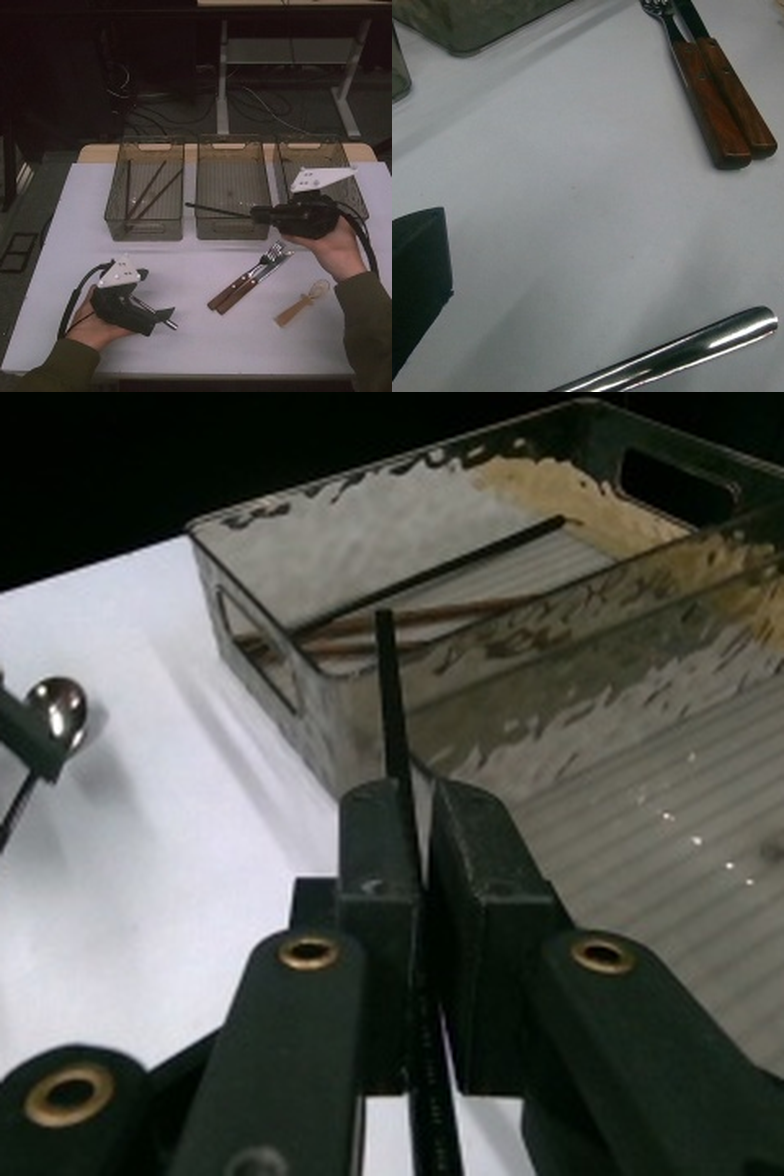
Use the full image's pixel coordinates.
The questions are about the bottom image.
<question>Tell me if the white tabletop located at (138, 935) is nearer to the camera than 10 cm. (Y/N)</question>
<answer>N</answer>
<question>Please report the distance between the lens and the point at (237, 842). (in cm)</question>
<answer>30.5 cm</answer>
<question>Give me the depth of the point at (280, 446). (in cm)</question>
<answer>89.0 cm</answer>
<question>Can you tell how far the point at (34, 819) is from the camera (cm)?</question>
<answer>31.8 cm</answer>
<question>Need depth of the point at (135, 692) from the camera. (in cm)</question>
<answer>38.0 cm</answer>
